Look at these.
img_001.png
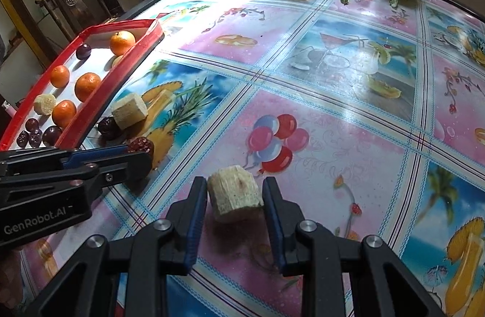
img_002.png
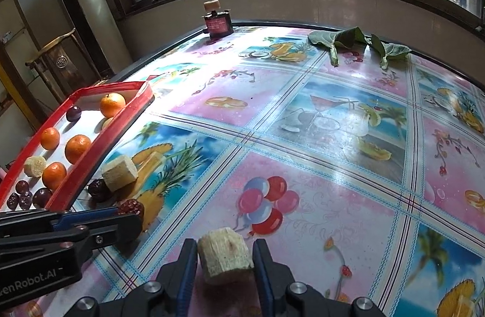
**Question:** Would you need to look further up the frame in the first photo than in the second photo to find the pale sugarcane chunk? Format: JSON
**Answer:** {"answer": "yes"}

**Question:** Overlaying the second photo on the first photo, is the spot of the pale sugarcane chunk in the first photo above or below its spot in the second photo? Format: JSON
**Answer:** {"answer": "above"}

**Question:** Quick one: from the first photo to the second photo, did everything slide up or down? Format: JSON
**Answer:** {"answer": "down"}

